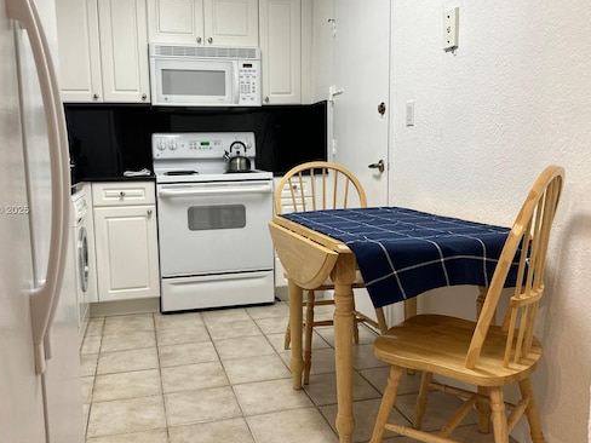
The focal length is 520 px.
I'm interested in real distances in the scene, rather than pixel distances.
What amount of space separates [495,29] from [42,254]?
5.98ft

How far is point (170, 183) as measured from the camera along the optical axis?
3.47m

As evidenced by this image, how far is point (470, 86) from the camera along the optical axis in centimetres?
220

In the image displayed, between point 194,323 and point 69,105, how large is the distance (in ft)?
6.11

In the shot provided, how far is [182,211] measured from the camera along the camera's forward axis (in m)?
3.52

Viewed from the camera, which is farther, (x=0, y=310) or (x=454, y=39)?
(x=454, y=39)

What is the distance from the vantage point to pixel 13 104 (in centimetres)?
80

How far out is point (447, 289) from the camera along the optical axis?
7.96ft

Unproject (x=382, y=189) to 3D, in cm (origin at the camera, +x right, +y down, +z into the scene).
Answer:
(50, -19, 304)

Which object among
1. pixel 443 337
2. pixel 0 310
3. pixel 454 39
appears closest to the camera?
pixel 0 310

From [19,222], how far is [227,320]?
2781 mm

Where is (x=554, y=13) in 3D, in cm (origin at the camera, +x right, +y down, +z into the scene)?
(84, -68, 175)

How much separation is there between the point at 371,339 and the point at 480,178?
1328 mm

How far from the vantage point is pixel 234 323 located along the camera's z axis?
11.2 feet

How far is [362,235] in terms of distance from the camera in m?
1.83

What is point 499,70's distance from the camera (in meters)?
2.02

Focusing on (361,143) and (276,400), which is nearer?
(276,400)

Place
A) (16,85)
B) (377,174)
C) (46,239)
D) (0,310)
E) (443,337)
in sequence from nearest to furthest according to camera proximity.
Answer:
1. (0,310)
2. (16,85)
3. (46,239)
4. (443,337)
5. (377,174)

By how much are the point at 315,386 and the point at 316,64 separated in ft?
8.26

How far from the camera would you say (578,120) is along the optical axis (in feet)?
5.54

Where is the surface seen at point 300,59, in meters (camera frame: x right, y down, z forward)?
(0.04, -1.26, 4.04)

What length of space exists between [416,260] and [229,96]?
2.61 m
